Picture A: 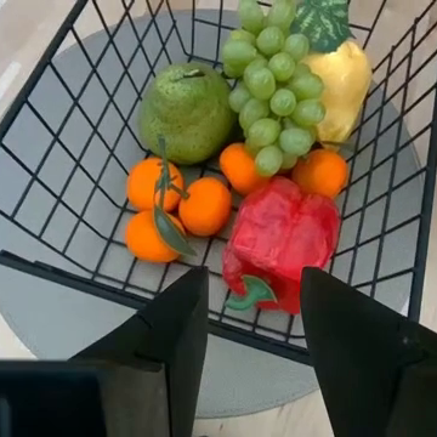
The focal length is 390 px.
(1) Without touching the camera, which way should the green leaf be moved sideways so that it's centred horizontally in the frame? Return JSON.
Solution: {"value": "left"}
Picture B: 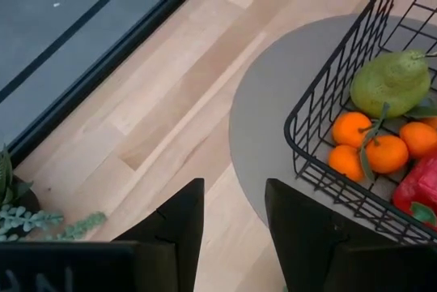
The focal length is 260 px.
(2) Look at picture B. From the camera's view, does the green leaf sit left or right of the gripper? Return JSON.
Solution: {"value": "right"}
